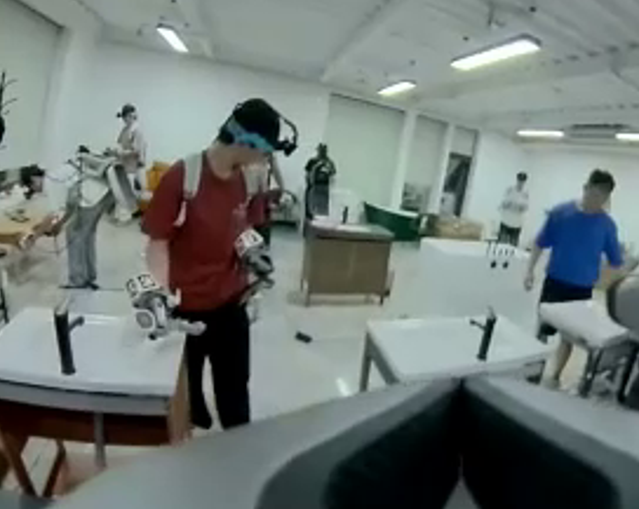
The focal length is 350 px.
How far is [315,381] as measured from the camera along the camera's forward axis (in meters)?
2.40

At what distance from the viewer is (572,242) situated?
1928 millimetres

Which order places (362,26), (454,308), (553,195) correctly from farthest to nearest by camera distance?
(553,195) > (454,308) > (362,26)

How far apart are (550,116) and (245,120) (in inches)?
199.87

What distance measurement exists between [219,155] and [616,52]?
3.38 metres

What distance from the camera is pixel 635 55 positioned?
6.225ft

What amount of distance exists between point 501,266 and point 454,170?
2023 millimetres

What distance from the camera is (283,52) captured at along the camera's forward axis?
4897 mm

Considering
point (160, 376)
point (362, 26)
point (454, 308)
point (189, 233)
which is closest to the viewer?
point (160, 376)

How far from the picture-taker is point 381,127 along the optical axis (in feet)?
18.32

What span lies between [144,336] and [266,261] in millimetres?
542

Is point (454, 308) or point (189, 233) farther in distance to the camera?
point (454, 308)

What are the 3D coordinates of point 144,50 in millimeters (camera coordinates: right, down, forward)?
(-2904, -2971, 5091)

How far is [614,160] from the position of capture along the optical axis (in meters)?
4.19

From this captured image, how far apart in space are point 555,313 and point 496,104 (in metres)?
4.09

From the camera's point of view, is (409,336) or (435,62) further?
(435,62)

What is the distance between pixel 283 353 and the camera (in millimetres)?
2707

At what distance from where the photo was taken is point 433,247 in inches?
161.58

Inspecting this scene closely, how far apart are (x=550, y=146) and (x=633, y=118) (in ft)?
5.06

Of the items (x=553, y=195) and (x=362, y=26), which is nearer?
(x=362, y=26)

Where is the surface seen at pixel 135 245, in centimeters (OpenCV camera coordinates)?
(-229.2, -7.2, 452.5)

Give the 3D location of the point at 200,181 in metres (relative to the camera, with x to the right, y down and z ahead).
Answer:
(-0.450, -0.260, 1.361)

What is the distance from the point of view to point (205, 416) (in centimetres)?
184.4
